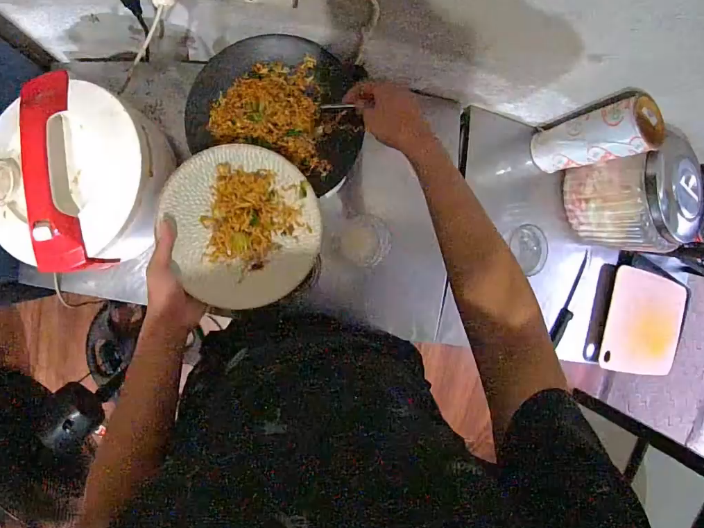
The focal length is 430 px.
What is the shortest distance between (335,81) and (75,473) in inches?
33.28

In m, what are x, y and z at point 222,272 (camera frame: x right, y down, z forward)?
(-0.163, 0.011, 0.518)

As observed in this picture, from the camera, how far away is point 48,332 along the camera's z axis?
1.291m

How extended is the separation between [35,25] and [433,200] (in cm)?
71.8

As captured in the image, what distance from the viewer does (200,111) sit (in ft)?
1.893

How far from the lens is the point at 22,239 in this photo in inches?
16.44

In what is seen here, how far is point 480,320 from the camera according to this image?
0.426 m

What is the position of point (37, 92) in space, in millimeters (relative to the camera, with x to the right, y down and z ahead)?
(-379, -224, 393)

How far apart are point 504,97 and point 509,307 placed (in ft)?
1.489

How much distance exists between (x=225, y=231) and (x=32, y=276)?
17.36 inches

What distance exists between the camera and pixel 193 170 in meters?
0.515

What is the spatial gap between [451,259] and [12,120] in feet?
1.894

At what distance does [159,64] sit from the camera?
656 millimetres

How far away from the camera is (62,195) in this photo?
41.7 cm

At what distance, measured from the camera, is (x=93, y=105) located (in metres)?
0.430

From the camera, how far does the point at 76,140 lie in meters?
0.430

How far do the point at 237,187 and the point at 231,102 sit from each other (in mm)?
151

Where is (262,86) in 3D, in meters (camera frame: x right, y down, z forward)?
(-0.119, -0.259, 0.572)
